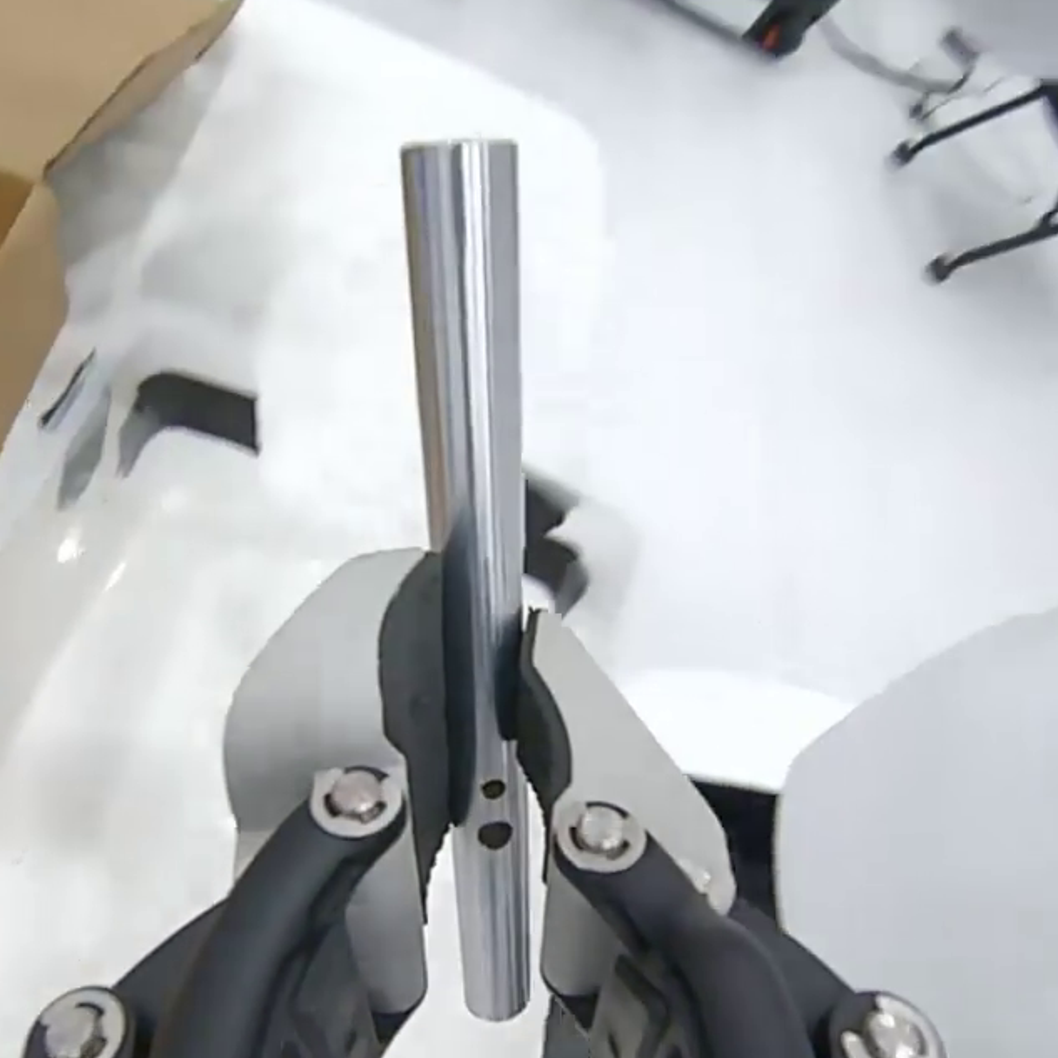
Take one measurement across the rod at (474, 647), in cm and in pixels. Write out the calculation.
Actual size: about 14.3 cm
Edges: (458, 141), (486, 1018)
Size in the image = sqrt((486 - 458)^2 + (1018 - 141)^2) = 877 px
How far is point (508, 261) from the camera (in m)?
0.107
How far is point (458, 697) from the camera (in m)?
0.131
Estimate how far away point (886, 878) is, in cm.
32.1
